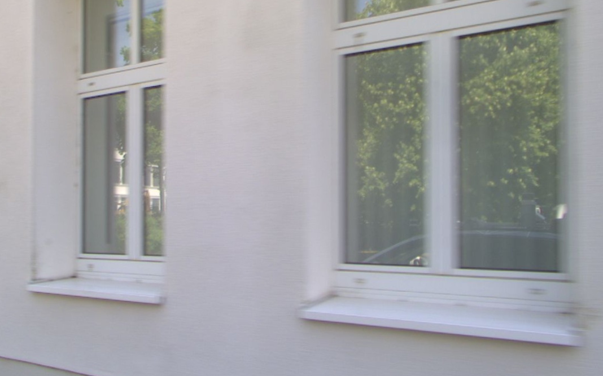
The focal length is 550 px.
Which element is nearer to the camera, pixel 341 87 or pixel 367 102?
pixel 341 87

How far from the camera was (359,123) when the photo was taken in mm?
3620

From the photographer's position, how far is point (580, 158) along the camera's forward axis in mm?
2690

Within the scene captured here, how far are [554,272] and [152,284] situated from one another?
7.79ft

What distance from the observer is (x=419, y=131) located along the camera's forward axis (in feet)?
11.4

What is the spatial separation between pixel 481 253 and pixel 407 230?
421 millimetres

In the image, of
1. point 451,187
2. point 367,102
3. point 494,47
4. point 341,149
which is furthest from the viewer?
point 367,102

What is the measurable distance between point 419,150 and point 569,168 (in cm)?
95

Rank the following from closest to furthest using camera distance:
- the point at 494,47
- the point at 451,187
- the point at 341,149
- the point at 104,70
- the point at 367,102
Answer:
1. the point at 451,187
2. the point at 341,149
3. the point at 494,47
4. the point at 367,102
5. the point at 104,70

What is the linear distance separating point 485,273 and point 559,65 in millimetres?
1205

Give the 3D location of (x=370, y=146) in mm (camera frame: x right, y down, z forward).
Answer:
(419, -244, 3578)

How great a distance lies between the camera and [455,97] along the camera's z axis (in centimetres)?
294

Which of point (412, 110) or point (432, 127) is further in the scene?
point (412, 110)

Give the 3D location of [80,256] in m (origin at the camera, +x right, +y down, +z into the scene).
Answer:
(-1.65, 0.49, 3.95)

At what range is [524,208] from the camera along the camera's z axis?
3157 mm

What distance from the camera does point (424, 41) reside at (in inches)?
118

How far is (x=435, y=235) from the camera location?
3378 mm

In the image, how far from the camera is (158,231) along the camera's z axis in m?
4.21

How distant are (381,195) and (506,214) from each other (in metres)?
0.71

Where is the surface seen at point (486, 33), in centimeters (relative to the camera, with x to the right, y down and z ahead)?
(88, -72, 290)

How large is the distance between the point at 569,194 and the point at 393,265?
3.27 ft

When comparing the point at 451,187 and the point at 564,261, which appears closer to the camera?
the point at 451,187

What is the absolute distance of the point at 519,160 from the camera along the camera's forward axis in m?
3.15
